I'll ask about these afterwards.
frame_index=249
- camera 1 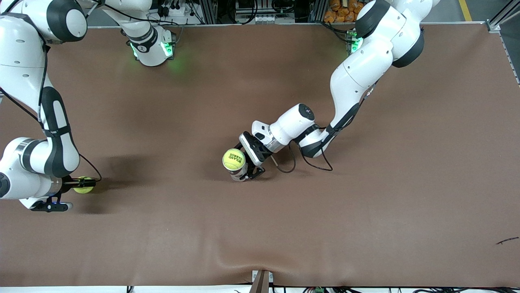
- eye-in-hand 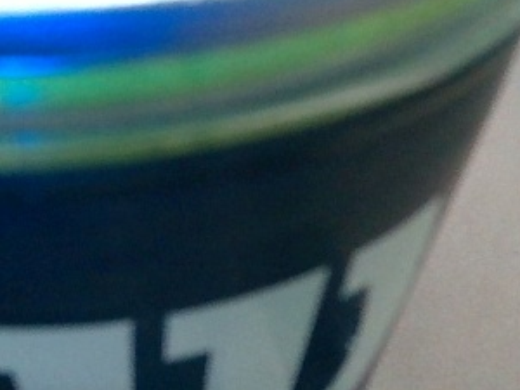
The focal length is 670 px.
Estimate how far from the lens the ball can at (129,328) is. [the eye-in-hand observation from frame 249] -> The depth is 52 millimeters.
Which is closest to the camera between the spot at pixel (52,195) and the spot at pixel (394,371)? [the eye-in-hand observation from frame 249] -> Should be the spot at pixel (52,195).
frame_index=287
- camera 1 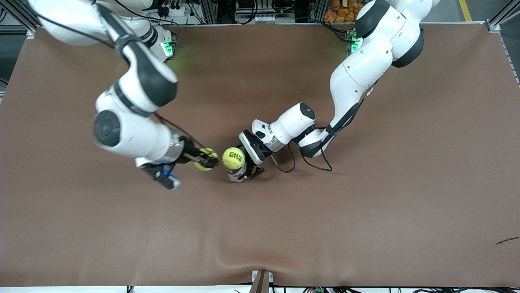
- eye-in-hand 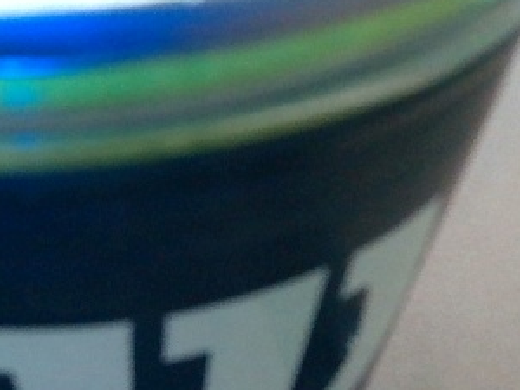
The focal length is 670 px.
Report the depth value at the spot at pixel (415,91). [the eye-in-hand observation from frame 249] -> About 66 millimeters.
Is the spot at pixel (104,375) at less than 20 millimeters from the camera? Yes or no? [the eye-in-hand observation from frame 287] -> no
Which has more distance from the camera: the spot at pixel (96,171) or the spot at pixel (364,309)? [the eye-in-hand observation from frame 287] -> the spot at pixel (364,309)
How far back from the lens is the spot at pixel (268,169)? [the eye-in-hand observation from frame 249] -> About 55 millimeters from the camera.
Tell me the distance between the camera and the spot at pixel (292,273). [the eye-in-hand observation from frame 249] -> Estimated at 58 millimeters.
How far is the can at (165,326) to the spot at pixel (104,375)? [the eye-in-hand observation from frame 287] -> 7 millimeters
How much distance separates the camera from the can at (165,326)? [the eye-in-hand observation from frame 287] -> Somewhere near 57 millimeters.
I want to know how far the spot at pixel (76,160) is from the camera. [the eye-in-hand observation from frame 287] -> It's 52 millimeters away.
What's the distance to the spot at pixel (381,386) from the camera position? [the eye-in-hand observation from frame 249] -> Looks like 254 millimeters.
